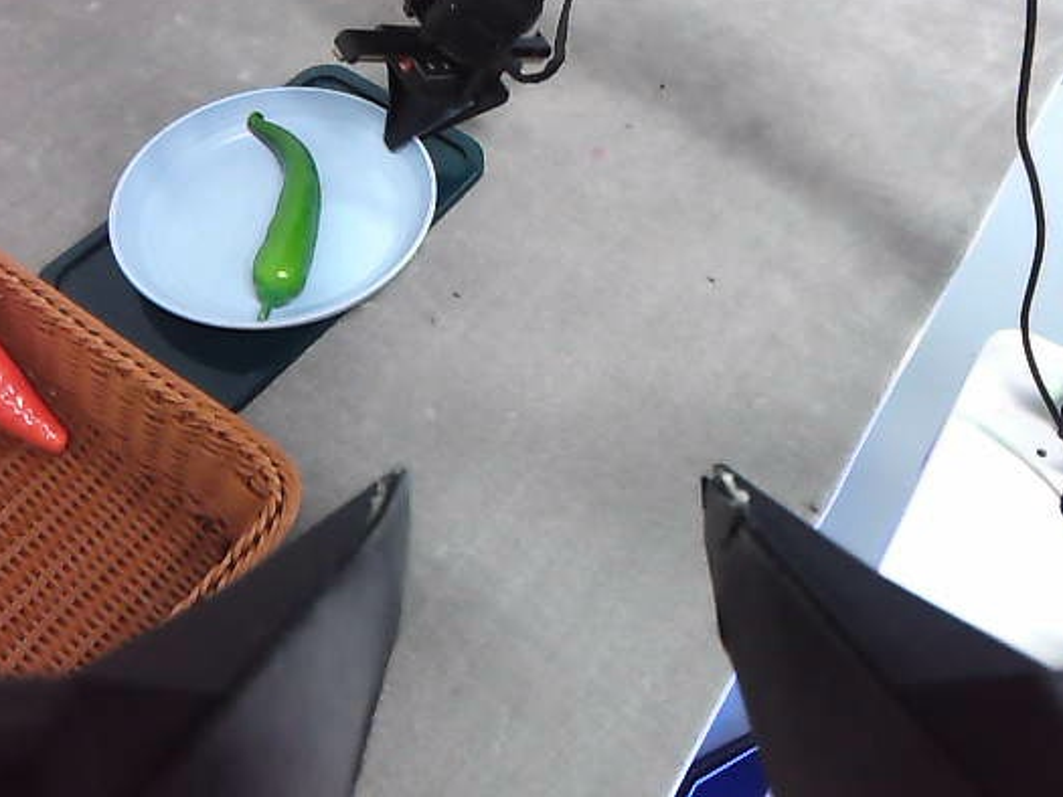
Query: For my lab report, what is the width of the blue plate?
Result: Around 20.2 centimeters across.
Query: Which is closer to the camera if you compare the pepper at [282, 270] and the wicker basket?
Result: The closer one is the wicker basket.
